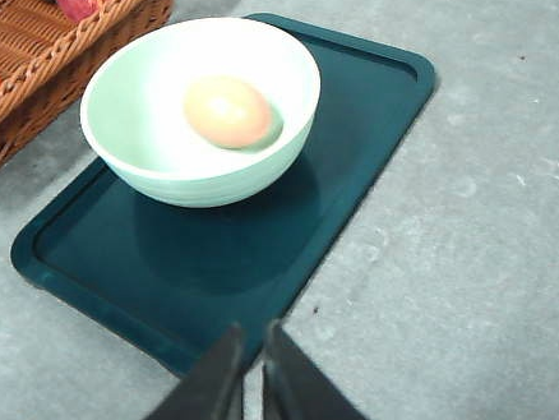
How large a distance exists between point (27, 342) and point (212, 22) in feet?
0.70

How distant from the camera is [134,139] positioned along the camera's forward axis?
1.139 feet

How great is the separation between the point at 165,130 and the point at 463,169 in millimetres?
185

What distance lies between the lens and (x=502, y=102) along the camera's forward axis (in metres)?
0.38

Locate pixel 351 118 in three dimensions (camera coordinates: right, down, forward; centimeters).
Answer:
(4.7, -6.0, 38.0)

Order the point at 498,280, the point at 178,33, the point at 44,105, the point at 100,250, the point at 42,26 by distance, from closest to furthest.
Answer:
the point at 498,280 < the point at 100,250 < the point at 178,33 < the point at 44,105 < the point at 42,26

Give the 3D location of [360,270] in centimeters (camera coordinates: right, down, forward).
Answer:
(4.4, 3.2, 31.5)

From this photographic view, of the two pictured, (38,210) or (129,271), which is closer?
(129,271)

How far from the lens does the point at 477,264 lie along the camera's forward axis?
0.31 metres

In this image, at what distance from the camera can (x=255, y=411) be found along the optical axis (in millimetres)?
273

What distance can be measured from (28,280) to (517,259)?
0.871 ft

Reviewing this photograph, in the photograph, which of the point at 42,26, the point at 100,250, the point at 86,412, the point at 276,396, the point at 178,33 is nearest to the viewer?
the point at 276,396

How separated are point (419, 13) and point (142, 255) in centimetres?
28.4

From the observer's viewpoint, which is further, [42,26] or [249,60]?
[42,26]

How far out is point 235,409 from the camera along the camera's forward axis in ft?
0.32

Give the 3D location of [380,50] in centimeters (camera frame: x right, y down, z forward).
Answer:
(7.2, -11.3, 41.1)

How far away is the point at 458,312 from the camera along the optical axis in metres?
0.30

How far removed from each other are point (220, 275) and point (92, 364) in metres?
0.08

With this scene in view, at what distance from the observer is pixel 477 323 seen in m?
0.29

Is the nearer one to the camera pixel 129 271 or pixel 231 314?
pixel 231 314

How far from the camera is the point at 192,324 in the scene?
0.972ft

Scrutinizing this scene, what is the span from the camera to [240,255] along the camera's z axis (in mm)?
321
